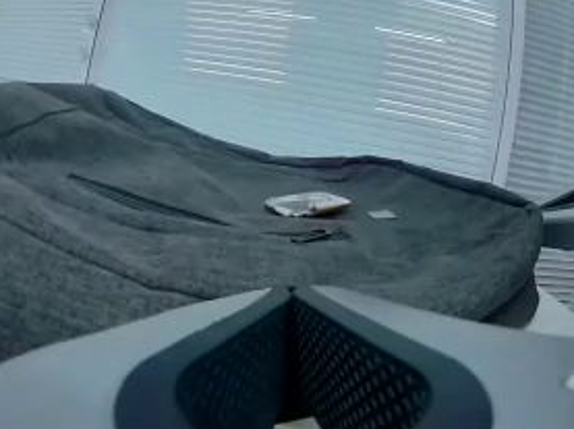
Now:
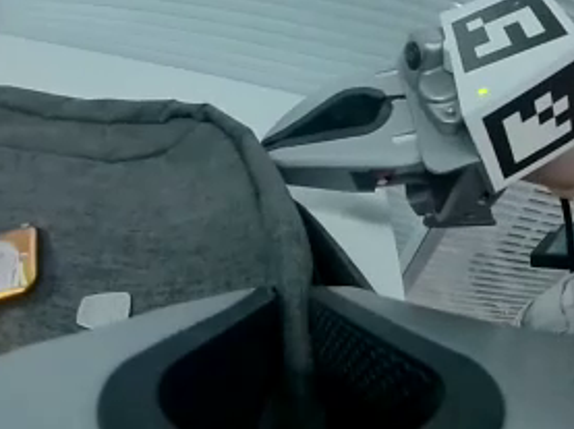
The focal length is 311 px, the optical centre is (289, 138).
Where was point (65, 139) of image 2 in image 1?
[290, 171]
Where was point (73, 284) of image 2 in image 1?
[359, 209]
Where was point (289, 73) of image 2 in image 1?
hidden
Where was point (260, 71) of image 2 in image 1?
hidden
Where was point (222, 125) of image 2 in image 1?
[382, 161]
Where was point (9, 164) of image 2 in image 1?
[270, 176]
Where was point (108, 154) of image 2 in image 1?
[320, 178]
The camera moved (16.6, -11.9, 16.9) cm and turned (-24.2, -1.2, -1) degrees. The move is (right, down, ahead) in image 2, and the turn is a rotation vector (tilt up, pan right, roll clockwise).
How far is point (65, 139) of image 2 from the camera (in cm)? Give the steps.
In image 1: (290, 171)
Lens distortion: too large to triangulate
Depth by eye ≈ 19.2 cm
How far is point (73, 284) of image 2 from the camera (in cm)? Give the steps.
In image 1: (359, 209)
Lens distortion: too large to triangulate
Depth by eye ≈ 11.5 cm
